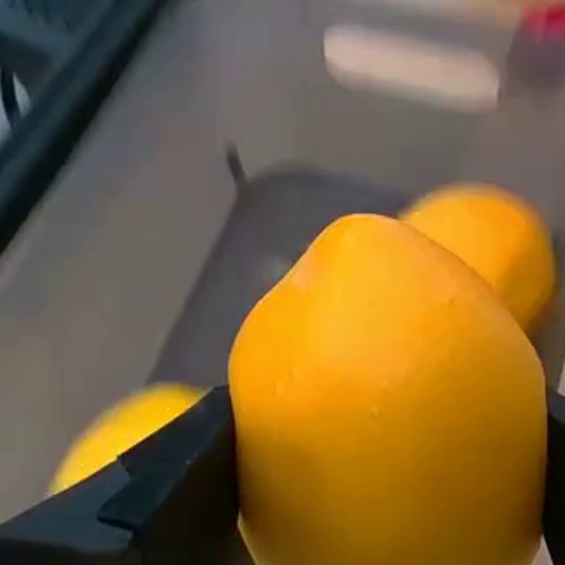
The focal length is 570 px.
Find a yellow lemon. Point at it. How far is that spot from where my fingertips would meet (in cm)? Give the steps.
Where the fingertips would meet: at (384, 423), depth ≈ 11.0 cm
Yellow lemon: at (387, 387), depth ≈ 7.2 cm
Forward = object depth - fingertip depth = 7.2 - 11.0 = -3.8 cm
Right of the fingertips ≈ -0.3 cm
Down from the fingertips ≈ -1.1 cm
Straight-line distance = √(forward² + right² + down²) = √((-3.8)² + (-0.3)² + (-1.1)²) = 4.0 cm
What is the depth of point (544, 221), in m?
0.170
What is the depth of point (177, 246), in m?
0.218
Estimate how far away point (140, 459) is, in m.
0.075
